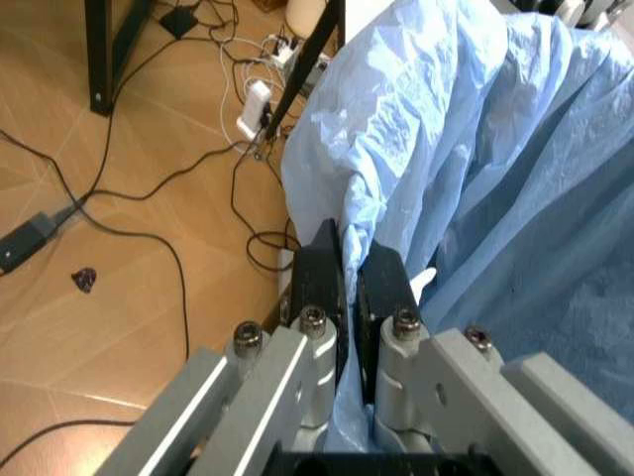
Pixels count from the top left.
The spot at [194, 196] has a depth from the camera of 108 centimeters.
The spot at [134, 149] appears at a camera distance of 105 centimeters.
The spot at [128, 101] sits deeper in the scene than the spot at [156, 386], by 32 centimeters.
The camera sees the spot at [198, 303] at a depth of 94 centimeters.
